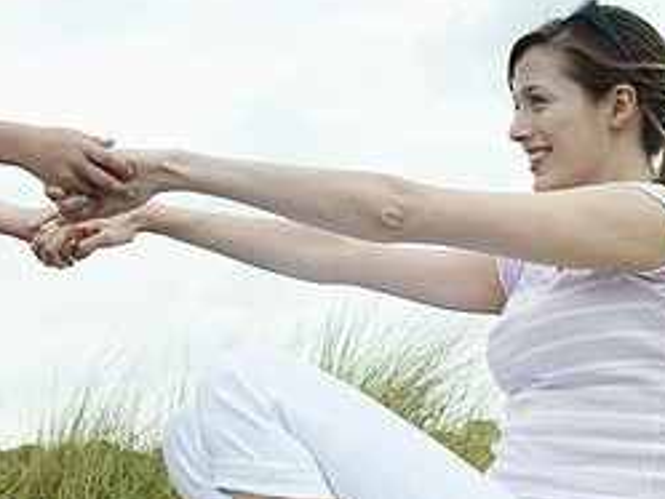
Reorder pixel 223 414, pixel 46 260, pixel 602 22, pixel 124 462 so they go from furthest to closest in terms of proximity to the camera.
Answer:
pixel 124 462
pixel 46 260
pixel 602 22
pixel 223 414

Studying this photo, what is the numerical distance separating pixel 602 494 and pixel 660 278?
16.9 inches

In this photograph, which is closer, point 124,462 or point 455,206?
point 455,206

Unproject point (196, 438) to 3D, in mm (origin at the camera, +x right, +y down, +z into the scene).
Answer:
(-271, 375, 2625)

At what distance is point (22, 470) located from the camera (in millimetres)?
6559

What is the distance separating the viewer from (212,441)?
7.90 ft

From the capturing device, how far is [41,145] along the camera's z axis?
2.70 meters

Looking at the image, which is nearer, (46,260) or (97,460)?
(46,260)

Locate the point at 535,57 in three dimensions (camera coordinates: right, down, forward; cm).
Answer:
(43, -42, 290)

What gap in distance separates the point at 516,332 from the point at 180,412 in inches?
27.6

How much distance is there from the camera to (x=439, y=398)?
6.56 meters

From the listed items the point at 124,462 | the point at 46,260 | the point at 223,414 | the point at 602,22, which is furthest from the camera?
the point at 124,462

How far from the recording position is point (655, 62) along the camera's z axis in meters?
2.87

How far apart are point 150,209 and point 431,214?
1.10 m

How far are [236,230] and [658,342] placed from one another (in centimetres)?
107

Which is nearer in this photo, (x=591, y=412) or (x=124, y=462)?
(x=591, y=412)

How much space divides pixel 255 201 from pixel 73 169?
51 cm

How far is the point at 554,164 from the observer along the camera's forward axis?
2.87m

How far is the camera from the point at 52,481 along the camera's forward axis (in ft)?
21.1

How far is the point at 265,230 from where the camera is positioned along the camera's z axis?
3240mm

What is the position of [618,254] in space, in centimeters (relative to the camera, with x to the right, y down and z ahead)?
(53, 1, 254)

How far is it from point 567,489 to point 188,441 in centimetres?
73

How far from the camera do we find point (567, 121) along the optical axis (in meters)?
2.84
